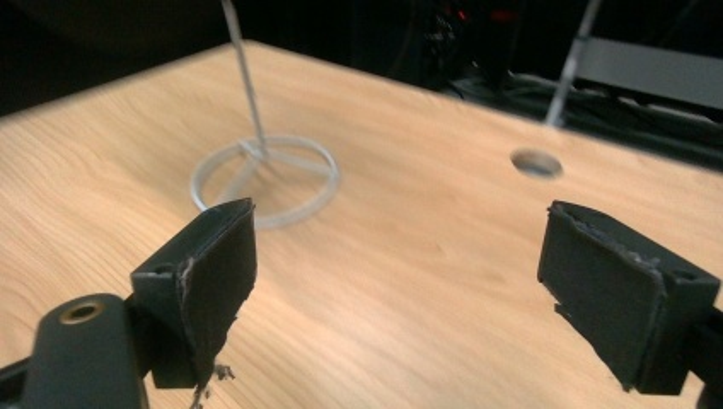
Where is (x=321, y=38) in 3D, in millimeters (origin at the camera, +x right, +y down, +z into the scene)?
(-182, -764, 1702)

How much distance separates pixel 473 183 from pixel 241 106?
0.31 metres

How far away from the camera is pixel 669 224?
0.31m

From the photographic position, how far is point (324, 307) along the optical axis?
0.25m

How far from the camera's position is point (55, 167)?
0.37 m

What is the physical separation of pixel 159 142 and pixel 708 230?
53.1cm

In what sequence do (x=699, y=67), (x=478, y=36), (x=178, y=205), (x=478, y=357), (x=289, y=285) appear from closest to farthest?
1. (x=478, y=357)
2. (x=289, y=285)
3. (x=178, y=205)
4. (x=699, y=67)
5. (x=478, y=36)

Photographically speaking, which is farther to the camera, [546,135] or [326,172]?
[546,135]

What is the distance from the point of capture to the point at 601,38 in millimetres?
1392

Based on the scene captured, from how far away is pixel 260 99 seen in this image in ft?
1.62

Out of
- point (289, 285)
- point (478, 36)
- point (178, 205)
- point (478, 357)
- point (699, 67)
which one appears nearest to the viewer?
point (478, 357)

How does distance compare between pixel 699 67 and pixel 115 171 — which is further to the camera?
pixel 699 67

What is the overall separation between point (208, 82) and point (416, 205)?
387 mm

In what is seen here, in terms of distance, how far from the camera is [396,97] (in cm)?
49.7

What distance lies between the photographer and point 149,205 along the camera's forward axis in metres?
0.33

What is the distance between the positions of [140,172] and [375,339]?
0.944 feet

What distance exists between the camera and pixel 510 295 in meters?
0.26

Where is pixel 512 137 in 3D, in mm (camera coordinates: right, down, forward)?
(172, -76, 420)

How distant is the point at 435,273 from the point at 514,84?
1791 mm

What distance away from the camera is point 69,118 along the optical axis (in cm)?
45.3

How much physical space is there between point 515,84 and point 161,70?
1664 mm

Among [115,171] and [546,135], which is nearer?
[115,171]

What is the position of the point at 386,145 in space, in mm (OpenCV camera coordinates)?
(28, -64, 406)
